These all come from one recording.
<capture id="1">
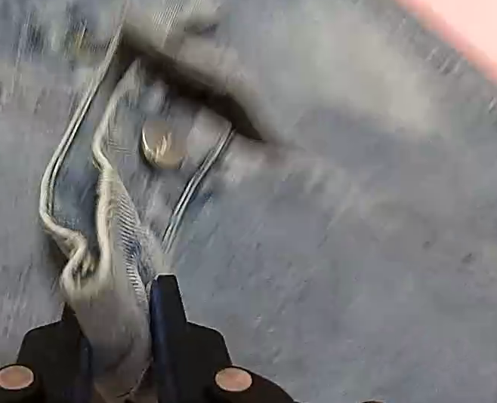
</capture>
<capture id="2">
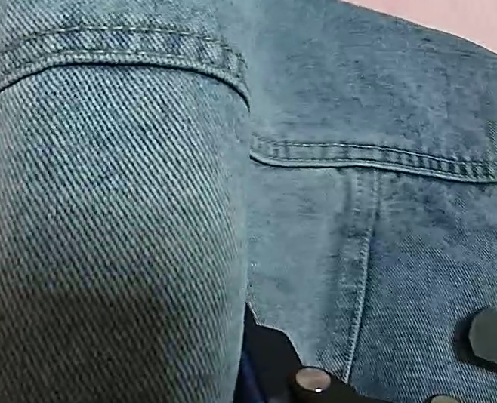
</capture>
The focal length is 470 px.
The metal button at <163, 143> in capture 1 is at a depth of 12.7 centimeters.
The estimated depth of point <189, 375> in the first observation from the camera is 8.3 centimeters.
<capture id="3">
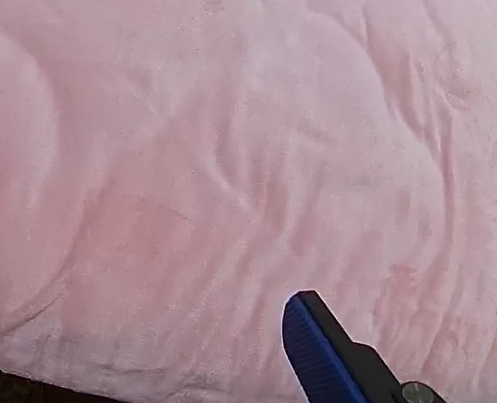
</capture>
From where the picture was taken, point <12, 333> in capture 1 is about 9.4 centimeters away.
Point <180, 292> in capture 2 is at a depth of 7.8 centimeters.
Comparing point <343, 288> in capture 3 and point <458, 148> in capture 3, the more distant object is point <458, 148> in capture 3.
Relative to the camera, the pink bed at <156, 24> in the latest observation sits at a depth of 44.5 centimeters.
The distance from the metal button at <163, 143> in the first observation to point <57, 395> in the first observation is 7.5 centimeters.
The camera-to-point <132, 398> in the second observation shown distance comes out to 7.0 centimeters.
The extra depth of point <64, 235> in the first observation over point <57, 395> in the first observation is 3.0 centimeters.
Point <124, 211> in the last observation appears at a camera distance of 37.9 centimeters.
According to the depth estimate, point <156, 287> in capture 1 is 10.6 centimeters from the camera.
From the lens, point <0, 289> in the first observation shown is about 9.7 centimeters away.
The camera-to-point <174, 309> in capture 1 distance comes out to 10.0 centimeters.
